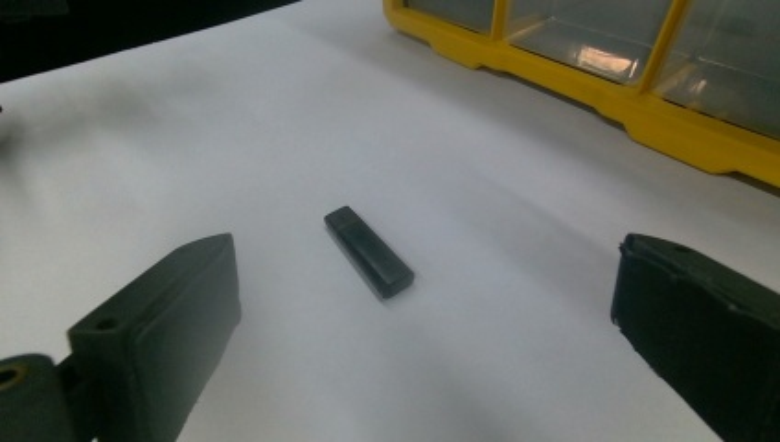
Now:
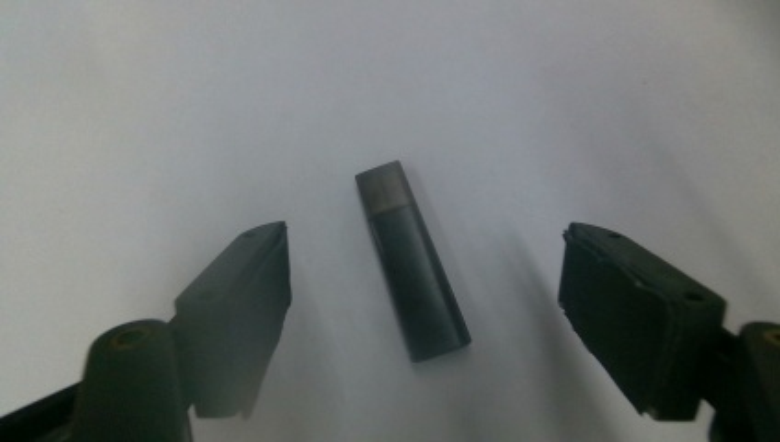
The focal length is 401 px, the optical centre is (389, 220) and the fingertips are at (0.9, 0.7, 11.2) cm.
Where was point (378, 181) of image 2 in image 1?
[337, 216]
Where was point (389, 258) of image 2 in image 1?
[353, 249]
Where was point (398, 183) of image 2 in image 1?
[349, 213]
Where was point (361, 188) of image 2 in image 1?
[328, 222]
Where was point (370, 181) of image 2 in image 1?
[333, 216]
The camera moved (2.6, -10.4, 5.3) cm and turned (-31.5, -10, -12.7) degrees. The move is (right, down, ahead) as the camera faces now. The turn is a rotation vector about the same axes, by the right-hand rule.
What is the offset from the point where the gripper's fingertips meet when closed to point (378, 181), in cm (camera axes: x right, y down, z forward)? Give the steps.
Match in image 1: (337, 216)
Lens distortion: small
Corrected for the turn = (337, 216) rotated by (31.5, 10, 12.7) degrees = (436, -35)
Shift in y = -35 - 181 = -216 px
Pixels from centre = -35 - 220 = -255 px
Depth = (focal length * move down - pixels from centre * move ahead) / shift = (401 * (-10.4) - (-255) * 5.3) / (-216) = (-4170.4 - (-1351.5)) / (-216) = -2818.9 / (-216) = 13.1 cm
Right of the camera = (x - centre x) * depth / focal length = (378 - 389) * 13.1 / 401 = -0.4 cm
Down from the camera = (y - centre y) * depth / focal length = (181 - 220) * 13.1 / 401 = -1.3 cm
From the fingertips = (right, down, depth) - fingertips = (-0.4, -1.3, 13.1) - (0.9, 0.7, 11.2) = (-1.3, -2.0, 1.9) cm
Would closing now pinch that exact spot? no
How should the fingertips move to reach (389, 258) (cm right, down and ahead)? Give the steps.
Match in image 1: (353, 249)
Lens distortion: small
Corrected for the turn = (353, 249) rotated by (31.5, 10, 12.7) degrees = (445, 12)
Shift in y = 12 - 258 = -246 px
Pixels from centre = 12 - 220 = -208 px
Depth = (focal length * move down - pixels from centre * move ahead) / shift = (401 * (-10.4) - (-208) * 5.3) / (-246) = (-4170.4 - (-1102.4)) / (-246) = -3068 / (-246) = 12.5 cm
Right of the camera = (x - centre x) * depth / focal length = (389 - 389) * 12.5 / 401 = 0.0 cm
Down from the camera = (y - centre y) * depth / focal length = (258 - 220) * 12.5 / 401 = 1.2 cm
From the fingertips = (right, down, depth) - fingertips = (0.0, 1.2, 12.5) - (0.9, 0.7, 11.2) = (-0.9, 0.5, 1.3) cm
Would closing now pinch that exact spot? maybe
